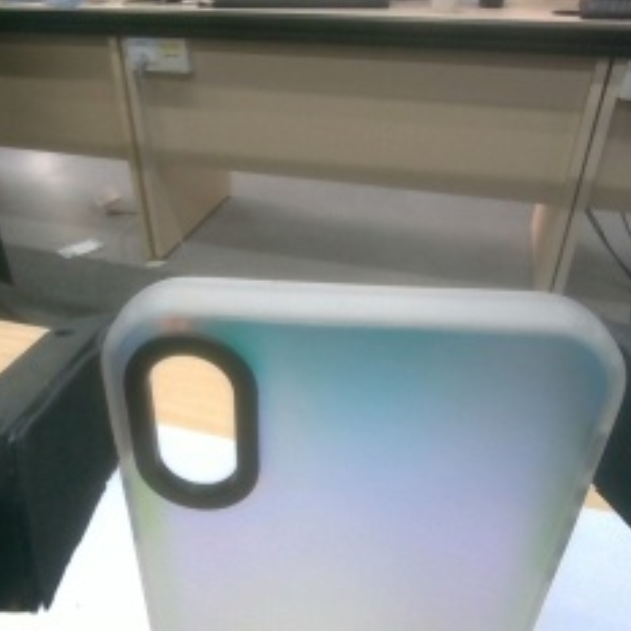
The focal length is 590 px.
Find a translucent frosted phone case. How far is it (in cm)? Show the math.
Pixel: (428, 395)
Opposite edges: (121, 455), (597, 455)
Apparent size = 597 - 121 = 476 px
Physical size: about 6.6 cm
Distance = focal length * physical size / apparent size = 590 * 6.6 / 476 = 8.2 cm
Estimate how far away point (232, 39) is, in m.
1.486
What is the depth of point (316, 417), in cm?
7.9
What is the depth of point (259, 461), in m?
0.082
